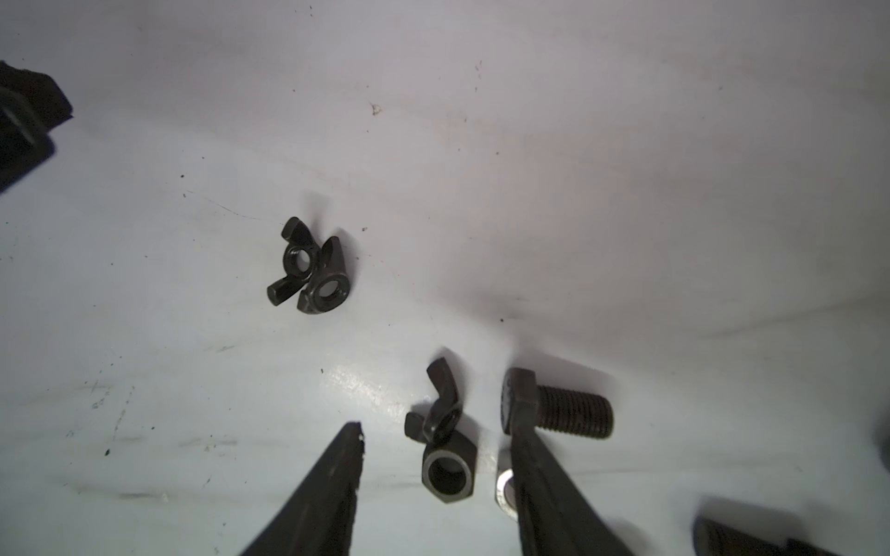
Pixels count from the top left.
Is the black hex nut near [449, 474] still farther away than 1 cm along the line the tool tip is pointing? Yes
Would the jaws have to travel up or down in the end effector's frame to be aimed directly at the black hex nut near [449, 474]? Down
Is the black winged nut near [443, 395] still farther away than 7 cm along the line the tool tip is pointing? No
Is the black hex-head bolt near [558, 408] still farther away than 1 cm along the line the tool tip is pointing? Yes
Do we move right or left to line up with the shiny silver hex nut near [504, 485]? Right
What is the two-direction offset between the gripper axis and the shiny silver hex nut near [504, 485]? Right 0.029 m / down 0.050 m
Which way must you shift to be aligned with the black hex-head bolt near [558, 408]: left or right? Right
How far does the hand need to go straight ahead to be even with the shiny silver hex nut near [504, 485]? ~0.019 m
